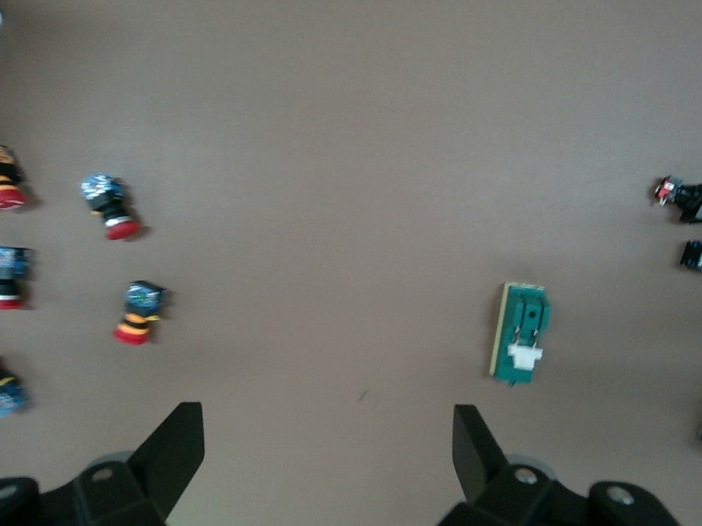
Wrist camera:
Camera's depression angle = 86°
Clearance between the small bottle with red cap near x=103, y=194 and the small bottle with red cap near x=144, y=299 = 5.5 cm
